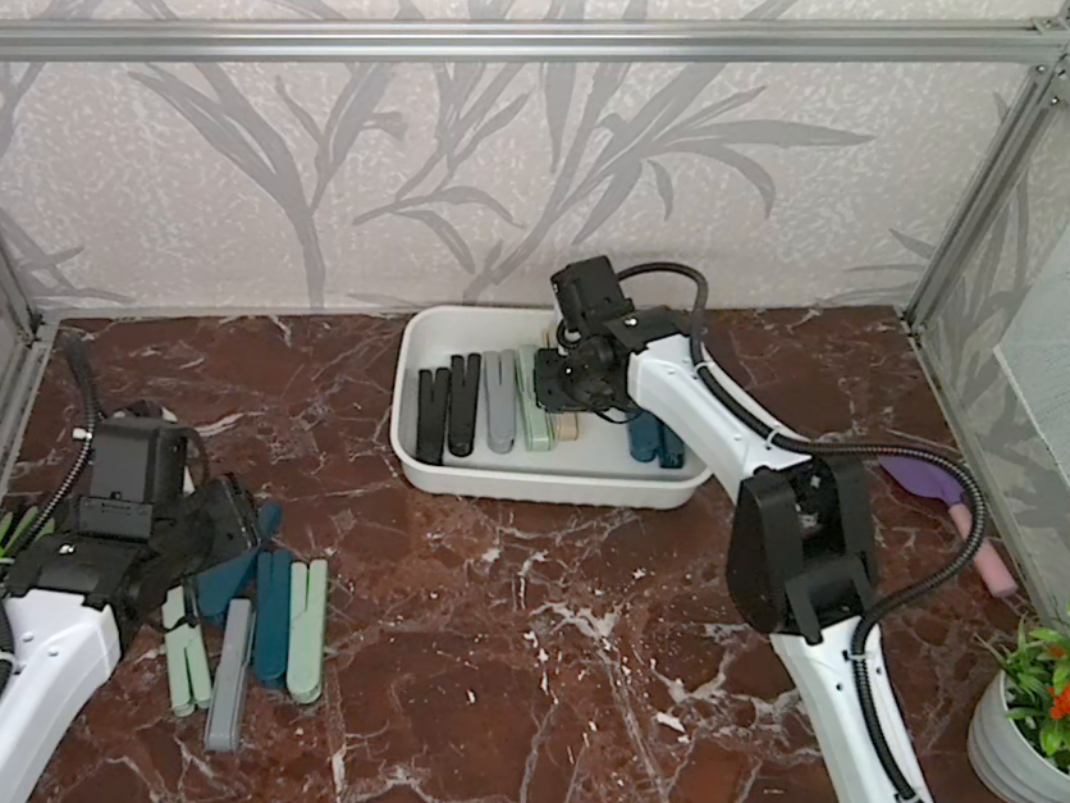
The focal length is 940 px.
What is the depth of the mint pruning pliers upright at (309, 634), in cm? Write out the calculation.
Real span: about 13.8 cm
Endpoints: (309, 565), (309, 702)
Span in the image = 702 - 565 = 137 px
Depth = focal length * real span / span in the image = 940 * 13.8 / 137 = 94.7 cm
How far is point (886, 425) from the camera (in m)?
1.12
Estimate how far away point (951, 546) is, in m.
1.01
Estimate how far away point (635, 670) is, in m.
0.93
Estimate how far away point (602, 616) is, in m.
0.96
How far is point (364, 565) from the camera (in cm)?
99.9
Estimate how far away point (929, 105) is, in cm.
105.0
